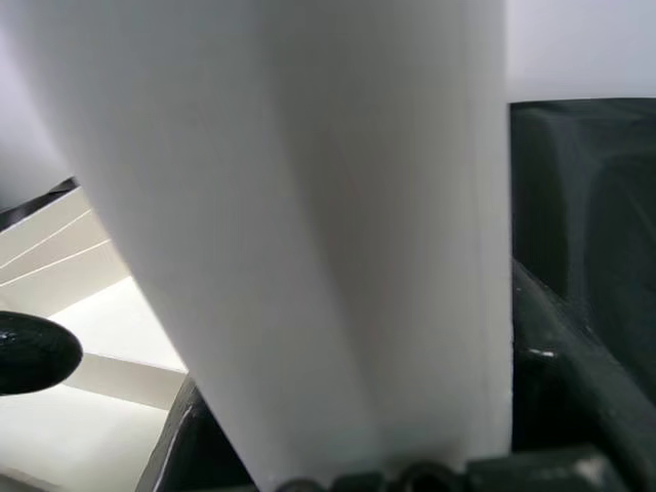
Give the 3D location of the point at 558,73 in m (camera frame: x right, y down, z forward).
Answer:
(0.235, -0.172, 0.424)

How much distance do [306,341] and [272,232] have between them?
0.017 m

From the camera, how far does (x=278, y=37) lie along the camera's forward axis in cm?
4.1

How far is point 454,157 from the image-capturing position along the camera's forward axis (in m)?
0.050

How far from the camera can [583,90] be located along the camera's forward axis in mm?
420

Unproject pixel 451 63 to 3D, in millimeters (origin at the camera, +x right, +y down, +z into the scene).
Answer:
(14, -20, 46)

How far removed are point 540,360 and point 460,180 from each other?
30mm

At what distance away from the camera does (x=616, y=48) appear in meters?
0.394

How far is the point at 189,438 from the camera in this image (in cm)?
6.4

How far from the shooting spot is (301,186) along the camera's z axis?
4.7cm

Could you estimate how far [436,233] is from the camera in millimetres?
52

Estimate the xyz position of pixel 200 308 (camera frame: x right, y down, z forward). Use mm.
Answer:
(-17, 9, 55)

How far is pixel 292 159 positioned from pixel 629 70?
1.577 feet

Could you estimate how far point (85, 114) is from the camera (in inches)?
1.78

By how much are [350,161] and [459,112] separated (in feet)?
0.047

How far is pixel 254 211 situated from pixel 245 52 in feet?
0.055

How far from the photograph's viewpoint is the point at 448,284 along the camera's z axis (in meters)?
0.055

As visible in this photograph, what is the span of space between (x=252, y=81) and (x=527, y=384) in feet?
0.187
